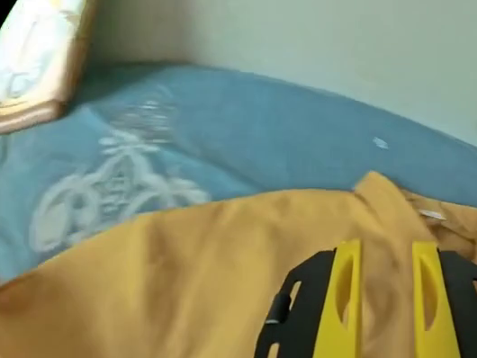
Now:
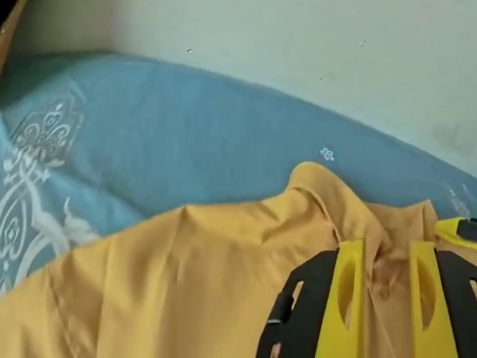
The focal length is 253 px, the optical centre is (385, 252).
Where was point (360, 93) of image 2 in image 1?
[407, 93]
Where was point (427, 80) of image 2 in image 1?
[466, 78]
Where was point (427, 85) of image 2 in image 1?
[466, 82]
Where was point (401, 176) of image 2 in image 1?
[448, 164]
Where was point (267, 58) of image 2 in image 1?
[325, 68]
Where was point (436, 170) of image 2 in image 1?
out of view
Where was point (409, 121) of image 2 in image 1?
[454, 117]
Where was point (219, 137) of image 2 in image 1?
[293, 128]
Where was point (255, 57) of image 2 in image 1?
[315, 67]
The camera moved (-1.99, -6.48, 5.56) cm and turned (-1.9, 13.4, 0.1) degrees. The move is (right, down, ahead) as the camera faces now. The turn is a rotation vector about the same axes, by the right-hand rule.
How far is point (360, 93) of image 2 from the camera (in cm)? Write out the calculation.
In image 1: (407, 93)
Lens distortion: too large to triangulate
Depth ≈ 46.7 cm
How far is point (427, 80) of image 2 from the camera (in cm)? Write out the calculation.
In image 1: (466, 78)
Lens distortion: too large to triangulate
Depth ≈ 49.0 cm
